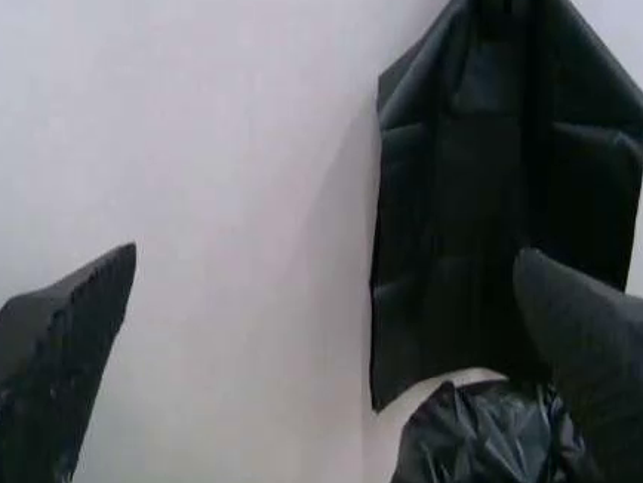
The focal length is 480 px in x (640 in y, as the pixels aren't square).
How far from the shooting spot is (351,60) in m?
0.522

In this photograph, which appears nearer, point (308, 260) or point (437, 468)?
point (437, 468)

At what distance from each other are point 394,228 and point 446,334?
5.79 inches

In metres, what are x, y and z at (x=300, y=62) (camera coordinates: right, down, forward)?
(-0.024, -0.142, 0.516)

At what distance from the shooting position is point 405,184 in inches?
19.61

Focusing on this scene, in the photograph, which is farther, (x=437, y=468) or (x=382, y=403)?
(x=382, y=403)

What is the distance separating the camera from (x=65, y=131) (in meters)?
0.501

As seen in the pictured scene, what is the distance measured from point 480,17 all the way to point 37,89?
468 millimetres

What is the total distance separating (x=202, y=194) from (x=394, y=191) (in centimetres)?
21.2

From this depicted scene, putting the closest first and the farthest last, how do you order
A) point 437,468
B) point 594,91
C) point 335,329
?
point 437,468, point 594,91, point 335,329

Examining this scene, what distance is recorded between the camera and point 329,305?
1.903 feet

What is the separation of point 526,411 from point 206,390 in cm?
36.0

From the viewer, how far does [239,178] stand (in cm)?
53.5

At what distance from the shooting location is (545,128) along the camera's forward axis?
52.9 cm

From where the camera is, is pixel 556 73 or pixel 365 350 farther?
pixel 365 350

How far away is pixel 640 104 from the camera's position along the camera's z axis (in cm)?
48.2

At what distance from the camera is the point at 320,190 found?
54.9 cm

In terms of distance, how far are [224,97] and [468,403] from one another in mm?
333

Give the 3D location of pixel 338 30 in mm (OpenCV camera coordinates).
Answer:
(17, -167, 514)

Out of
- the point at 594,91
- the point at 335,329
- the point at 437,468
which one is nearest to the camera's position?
the point at 437,468

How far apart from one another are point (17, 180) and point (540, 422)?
0.555 metres

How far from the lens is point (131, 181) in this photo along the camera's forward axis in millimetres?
522

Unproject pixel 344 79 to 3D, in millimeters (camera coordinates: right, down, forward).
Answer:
(24, -131, 525)
